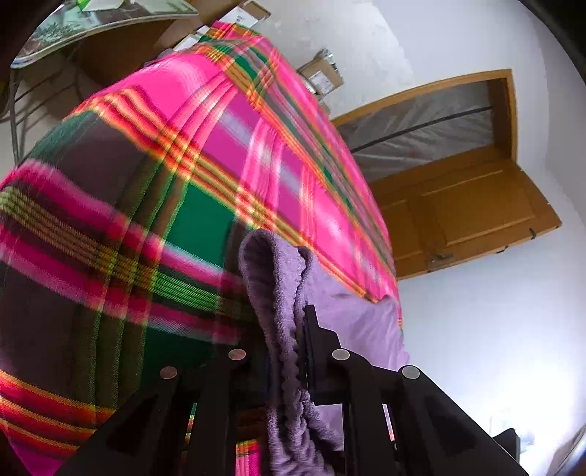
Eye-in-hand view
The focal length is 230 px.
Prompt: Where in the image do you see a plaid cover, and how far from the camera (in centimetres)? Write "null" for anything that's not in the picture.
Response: (220, 165), 12.8 centimeters

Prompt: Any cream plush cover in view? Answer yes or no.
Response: no

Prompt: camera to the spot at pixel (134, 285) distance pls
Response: 7.2 centimeters

